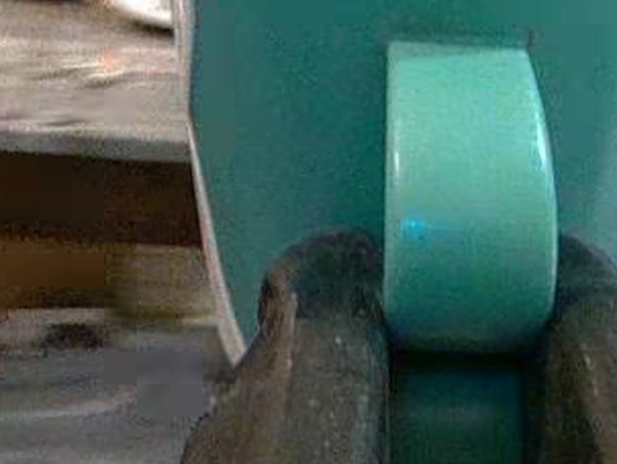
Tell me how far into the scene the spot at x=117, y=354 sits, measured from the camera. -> 112.6 cm
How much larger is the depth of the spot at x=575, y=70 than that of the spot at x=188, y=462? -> 2.6 cm
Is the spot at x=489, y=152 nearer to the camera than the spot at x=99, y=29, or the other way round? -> the spot at x=489, y=152
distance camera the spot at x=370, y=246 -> 9.0 cm
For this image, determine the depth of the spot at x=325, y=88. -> 9.4 cm
